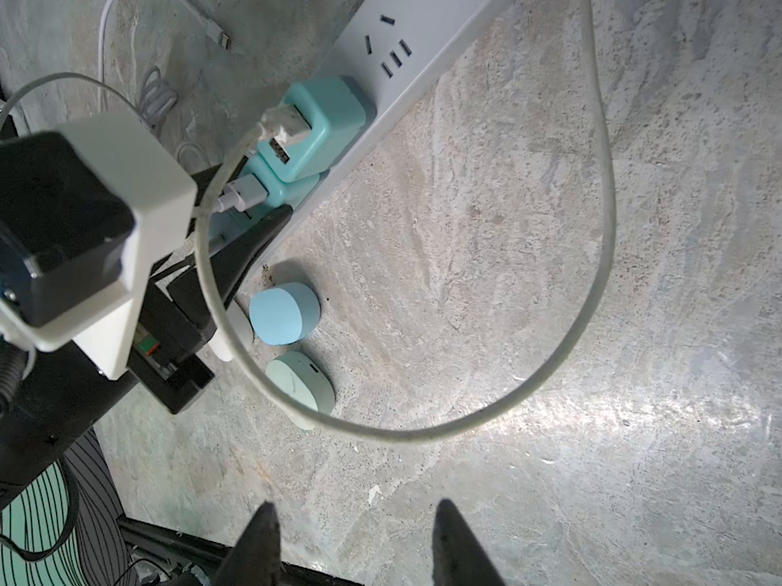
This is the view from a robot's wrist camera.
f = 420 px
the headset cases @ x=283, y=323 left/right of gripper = left
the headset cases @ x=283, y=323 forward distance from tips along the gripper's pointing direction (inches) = 7.9
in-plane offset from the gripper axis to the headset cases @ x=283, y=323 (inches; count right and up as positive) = (-1.9, -2.9)
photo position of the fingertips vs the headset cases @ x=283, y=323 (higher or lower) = lower
